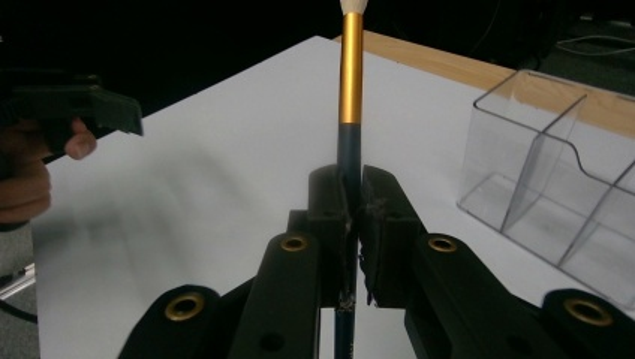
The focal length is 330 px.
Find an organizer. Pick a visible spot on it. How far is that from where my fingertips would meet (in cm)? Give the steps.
Where the fingertips would meet: pixel (342, 198), depth ~ 11.2 cm
Organizer: pixel (547, 181), depth ~ 19.5 cm
Ahead = object depth - fingertip depth = 19.5 - 11.2 = 8.3 cm
Right of the fingertips ~ 13.0 cm
Down from the fingertips ~ -0.5 cm
Distance = sqrt(ahead**2 + right**2 + down**2) = sqrt(8.3**2 + 13.0**2 + (-0.5)**2) = 15.4 cm
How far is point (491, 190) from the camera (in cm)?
23.6
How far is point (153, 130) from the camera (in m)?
0.459
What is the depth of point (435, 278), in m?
0.061
